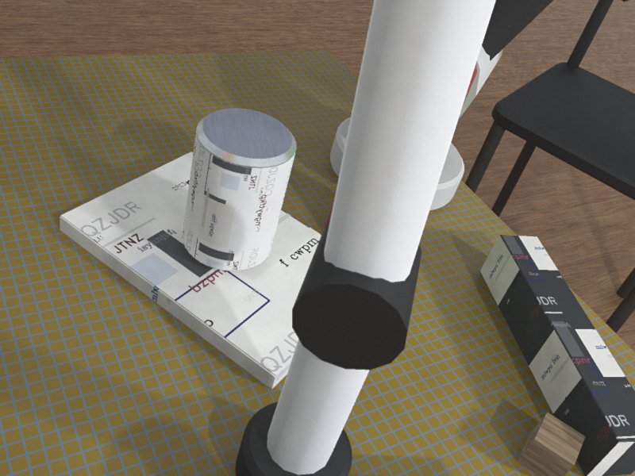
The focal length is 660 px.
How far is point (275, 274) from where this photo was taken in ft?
1.751

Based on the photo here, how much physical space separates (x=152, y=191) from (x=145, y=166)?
5.9 cm

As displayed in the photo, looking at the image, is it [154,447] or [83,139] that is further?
[83,139]

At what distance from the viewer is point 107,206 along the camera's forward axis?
0.549 m

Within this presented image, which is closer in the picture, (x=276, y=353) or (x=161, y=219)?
(x=276, y=353)

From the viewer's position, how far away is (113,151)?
2.077ft

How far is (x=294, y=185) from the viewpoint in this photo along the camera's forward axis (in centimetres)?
66.0

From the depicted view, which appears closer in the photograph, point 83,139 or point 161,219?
point 161,219

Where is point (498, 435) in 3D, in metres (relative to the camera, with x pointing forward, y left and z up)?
(0.483, -0.133, -0.145)

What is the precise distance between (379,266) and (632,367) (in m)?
0.398

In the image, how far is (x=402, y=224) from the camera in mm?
265

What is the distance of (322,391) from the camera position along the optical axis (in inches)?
13.14

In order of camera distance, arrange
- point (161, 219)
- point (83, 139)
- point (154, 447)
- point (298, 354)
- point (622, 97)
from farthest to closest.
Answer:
point (622, 97), point (83, 139), point (161, 219), point (154, 447), point (298, 354)

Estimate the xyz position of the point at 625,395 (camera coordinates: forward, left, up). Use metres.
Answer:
(0.477, -0.223, -0.114)

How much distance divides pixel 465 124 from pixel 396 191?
6.640 feet

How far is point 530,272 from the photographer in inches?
22.11

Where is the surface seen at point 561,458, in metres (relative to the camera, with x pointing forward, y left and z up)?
(0.445, -0.165, -0.149)

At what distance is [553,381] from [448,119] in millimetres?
342

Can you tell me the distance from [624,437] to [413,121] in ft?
1.073

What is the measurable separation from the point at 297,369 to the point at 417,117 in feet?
0.529

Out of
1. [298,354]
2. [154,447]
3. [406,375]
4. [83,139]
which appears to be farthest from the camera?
[83,139]

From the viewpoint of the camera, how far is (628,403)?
47.2 cm

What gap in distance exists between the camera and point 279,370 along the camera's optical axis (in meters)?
0.462
